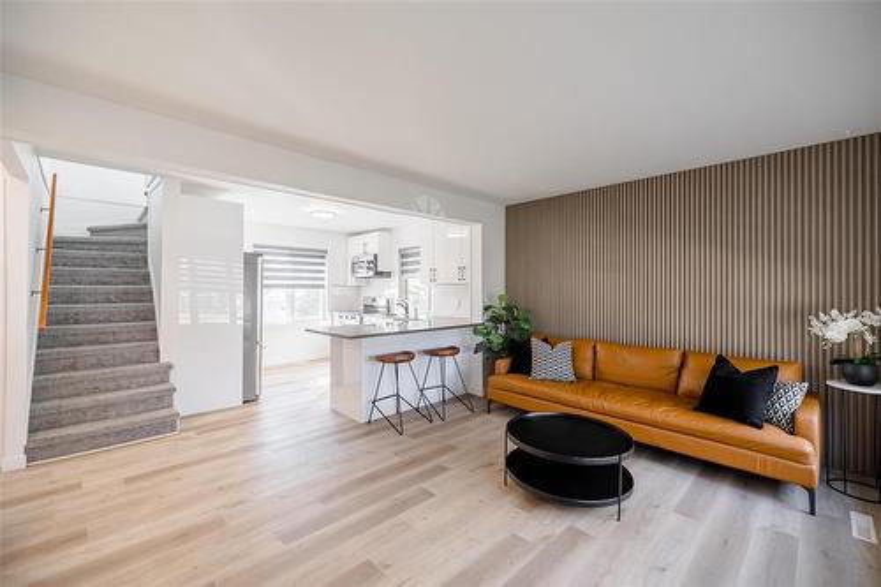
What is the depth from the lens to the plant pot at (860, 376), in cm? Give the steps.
Edges: (841, 373), (880, 377)
Actual size across the view ≈ 26.7 cm
Apparent size = √((880 - 841)² + (377 - 373)²) = 39 px
Focal length ≈ 380 px
Depth = focal length · actual size / apparent size = 380 · 26.7 / 39 = 260.2 cm
